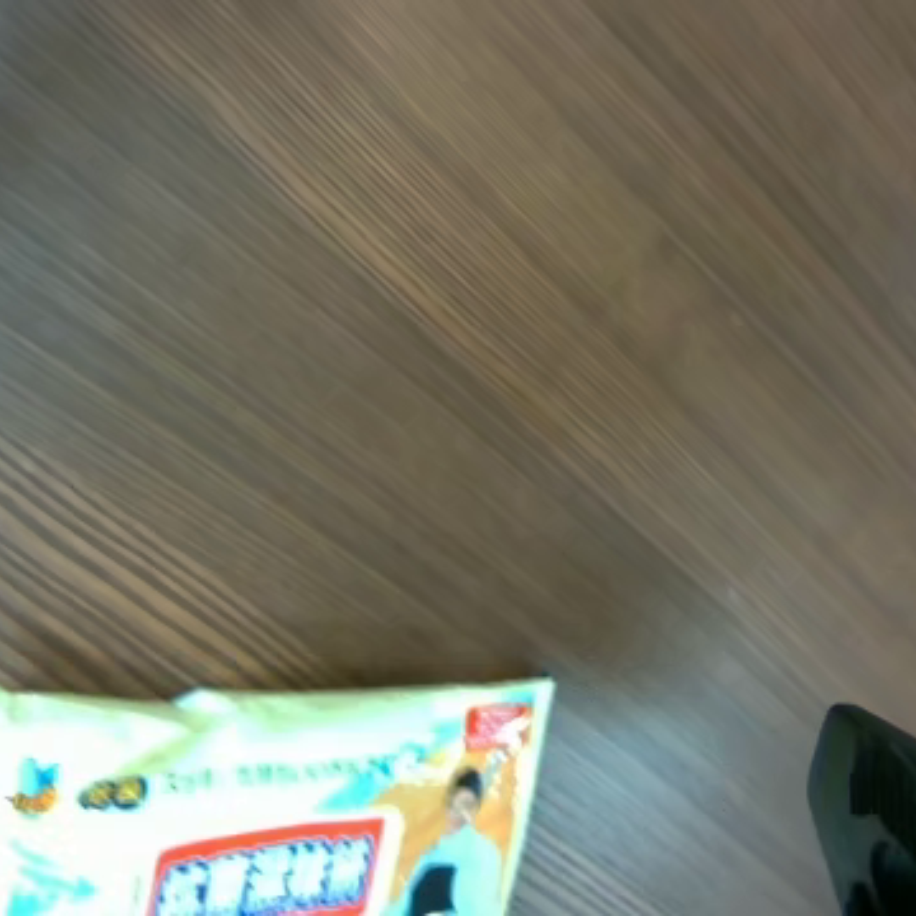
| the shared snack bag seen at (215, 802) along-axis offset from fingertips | 124 millimeters |
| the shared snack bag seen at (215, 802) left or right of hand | left |
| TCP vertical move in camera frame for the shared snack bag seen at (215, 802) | down |
